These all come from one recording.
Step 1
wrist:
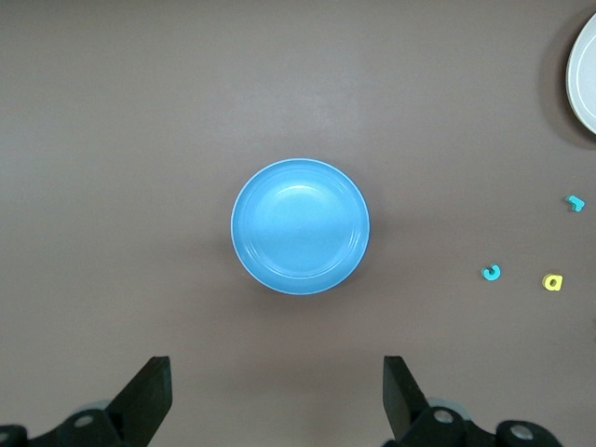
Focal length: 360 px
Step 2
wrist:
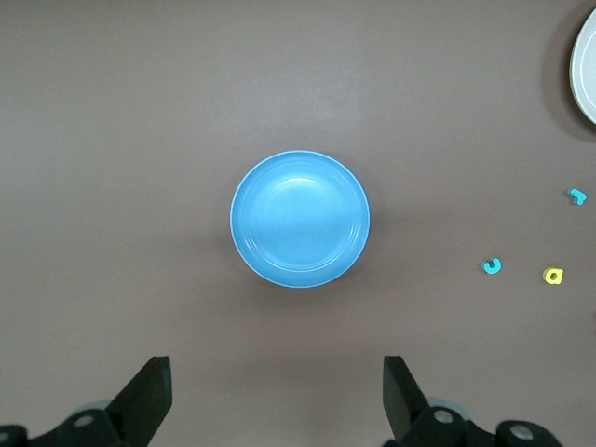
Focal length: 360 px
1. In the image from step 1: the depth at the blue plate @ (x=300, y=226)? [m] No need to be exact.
About 0.53 m.
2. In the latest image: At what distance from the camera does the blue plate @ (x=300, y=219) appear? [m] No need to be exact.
About 0.52 m.
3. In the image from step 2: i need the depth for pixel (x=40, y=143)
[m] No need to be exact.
About 0.51 m.
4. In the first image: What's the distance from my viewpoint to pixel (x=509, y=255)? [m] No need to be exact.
About 0.54 m.
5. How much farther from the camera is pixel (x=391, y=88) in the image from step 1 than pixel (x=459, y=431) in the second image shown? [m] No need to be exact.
0.40 m.
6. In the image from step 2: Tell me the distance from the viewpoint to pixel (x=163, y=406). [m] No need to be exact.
About 0.14 m.
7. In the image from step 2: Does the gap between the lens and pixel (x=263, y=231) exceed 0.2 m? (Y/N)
Y.
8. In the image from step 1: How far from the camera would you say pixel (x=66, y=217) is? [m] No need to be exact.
About 0.53 m.
